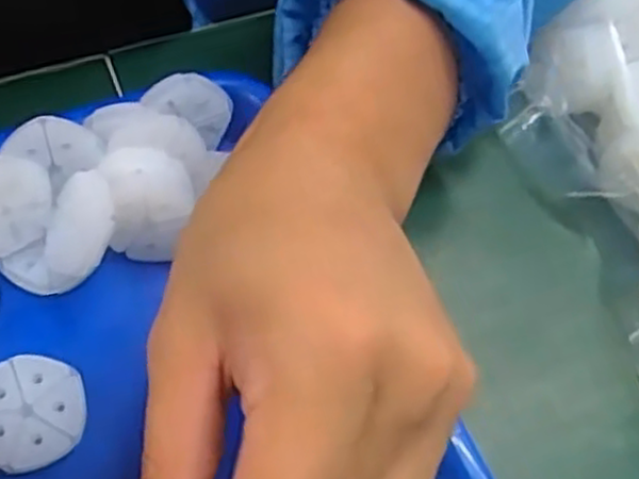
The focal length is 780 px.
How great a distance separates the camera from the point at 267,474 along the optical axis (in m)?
0.167

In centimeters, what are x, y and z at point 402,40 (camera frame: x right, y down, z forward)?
(2.8, -6.7, 26.4)

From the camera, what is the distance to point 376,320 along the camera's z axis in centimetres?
17.7

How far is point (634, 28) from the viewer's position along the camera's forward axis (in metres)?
0.339

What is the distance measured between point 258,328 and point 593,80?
0.217 meters

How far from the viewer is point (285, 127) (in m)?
0.239

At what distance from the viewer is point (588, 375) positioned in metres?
0.303

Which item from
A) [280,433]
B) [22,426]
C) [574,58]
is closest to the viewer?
[280,433]

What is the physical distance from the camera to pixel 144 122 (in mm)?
285

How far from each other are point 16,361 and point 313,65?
0.475 ft

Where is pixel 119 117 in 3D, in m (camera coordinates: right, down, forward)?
(-0.075, -0.046, 0.286)

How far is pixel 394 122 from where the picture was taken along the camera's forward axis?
256 millimetres

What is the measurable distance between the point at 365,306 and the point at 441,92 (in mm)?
128

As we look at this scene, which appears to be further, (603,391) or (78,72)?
(78,72)

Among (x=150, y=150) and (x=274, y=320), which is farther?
(x=150, y=150)

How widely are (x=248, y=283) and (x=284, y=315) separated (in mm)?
15

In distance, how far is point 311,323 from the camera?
0.171 m

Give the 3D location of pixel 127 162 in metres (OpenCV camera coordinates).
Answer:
(-0.070, -0.028, 0.278)

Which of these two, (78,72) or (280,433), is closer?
(280,433)

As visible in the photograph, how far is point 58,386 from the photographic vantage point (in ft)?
0.865

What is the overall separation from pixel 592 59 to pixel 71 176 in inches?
8.54

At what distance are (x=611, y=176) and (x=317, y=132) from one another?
0.490ft

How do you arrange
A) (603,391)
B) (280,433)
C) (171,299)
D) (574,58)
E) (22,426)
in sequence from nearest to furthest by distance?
1. (280,433)
2. (171,299)
3. (22,426)
4. (603,391)
5. (574,58)
